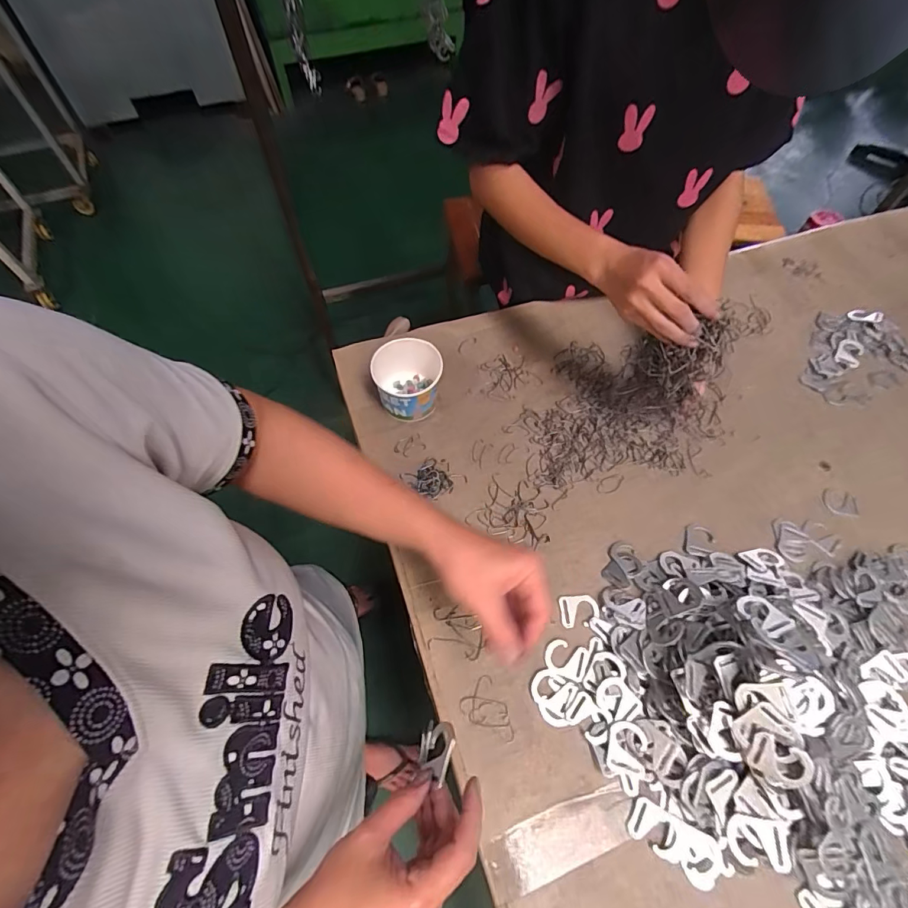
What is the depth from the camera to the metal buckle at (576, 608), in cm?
51.5
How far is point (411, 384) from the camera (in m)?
0.58
